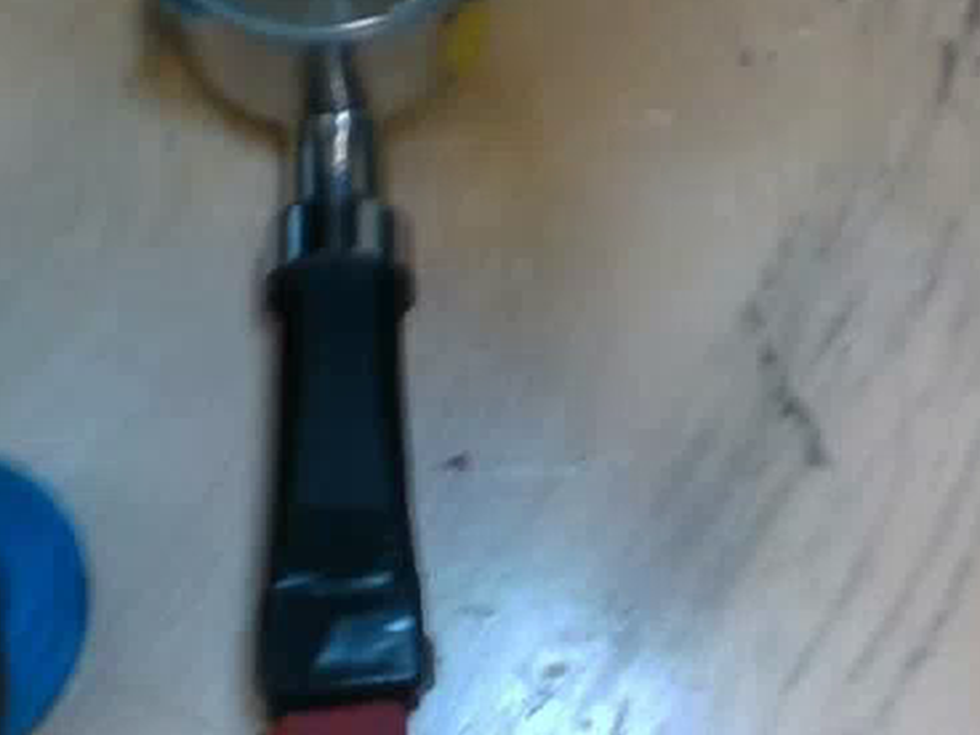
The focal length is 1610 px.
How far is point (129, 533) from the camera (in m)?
0.273
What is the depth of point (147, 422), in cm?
28.1
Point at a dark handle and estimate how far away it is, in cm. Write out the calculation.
Position in the image: (342, 600)
Opposite edges: (343, 254), (343, 704)
Span in the image = 704 - 254 = 450 px
True span ≈ 7.2 cm
Distance from the camera = focal length · true span / span in the image = 1610 · 7.2 / 450 = 25.8 cm
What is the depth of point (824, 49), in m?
0.320
